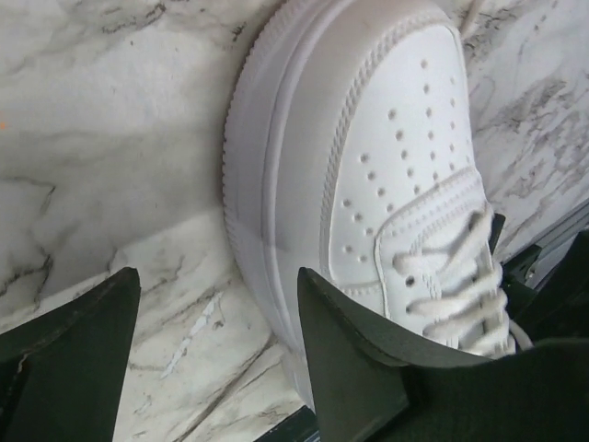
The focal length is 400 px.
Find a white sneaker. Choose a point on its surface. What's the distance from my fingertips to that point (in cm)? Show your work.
Where the fingertips would meet: pixel (217, 276), depth ≈ 14.9 cm
White sneaker: pixel (355, 202), depth ≈ 14.3 cm
Forward = object depth − fingertip depth = 14.3 − 14.9 = -0.6 cm
Right of the fingertips ≈ 5.0 cm
Down from the fingertips ≈ -2.7 cm
Distance = √(forward² + right² + down²) = √((-0.6)² + 5.0² + (-2.7)²) = 5.7 cm
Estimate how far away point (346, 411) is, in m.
0.087
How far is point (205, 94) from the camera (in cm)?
14.6
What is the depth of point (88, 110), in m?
0.125
